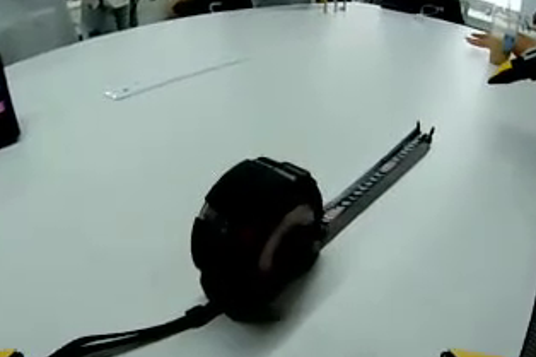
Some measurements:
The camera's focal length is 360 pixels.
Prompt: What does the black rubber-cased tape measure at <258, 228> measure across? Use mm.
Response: roughly 90 mm

